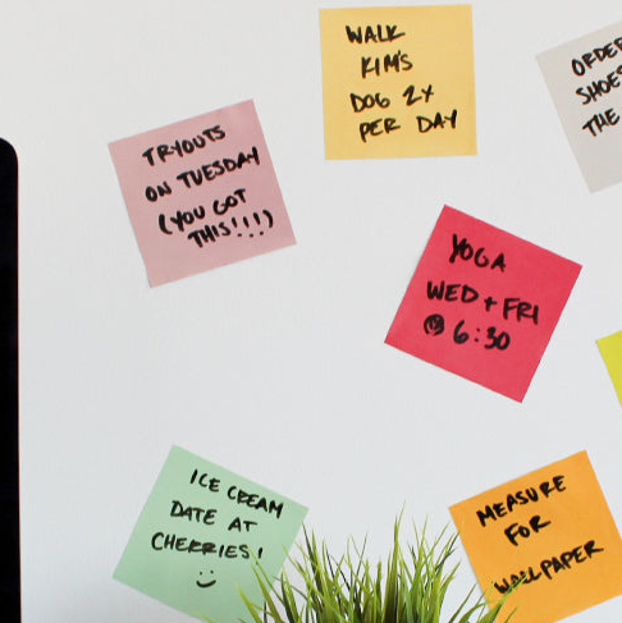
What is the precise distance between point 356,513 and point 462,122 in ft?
1.03

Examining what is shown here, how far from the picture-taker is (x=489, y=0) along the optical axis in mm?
986

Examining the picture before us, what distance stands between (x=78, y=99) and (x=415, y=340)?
0.32m

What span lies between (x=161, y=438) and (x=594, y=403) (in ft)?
1.11

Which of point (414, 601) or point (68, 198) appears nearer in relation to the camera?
point (414, 601)

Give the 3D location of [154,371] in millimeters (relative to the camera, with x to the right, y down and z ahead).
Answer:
(-122, 47, 975)

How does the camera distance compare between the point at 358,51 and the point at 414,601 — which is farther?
the point at 358,51

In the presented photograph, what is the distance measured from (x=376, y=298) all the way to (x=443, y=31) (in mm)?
209

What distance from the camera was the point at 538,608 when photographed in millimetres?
952

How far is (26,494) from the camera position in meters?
0.98

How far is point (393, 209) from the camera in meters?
0.98

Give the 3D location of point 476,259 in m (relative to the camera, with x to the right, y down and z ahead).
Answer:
(0.13, -0.04, 0.97)

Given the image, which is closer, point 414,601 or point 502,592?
point 414,601

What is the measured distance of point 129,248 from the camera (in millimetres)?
983

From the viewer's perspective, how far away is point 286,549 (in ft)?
3.16

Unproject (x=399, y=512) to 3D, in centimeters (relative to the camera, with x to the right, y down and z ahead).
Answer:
(7, 16, 96)

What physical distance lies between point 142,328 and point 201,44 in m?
0.22

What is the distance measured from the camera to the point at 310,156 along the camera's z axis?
3.22ft

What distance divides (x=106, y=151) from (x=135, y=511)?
28 centimetres

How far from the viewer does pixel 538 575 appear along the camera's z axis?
95 cm

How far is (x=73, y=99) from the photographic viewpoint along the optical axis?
990mm
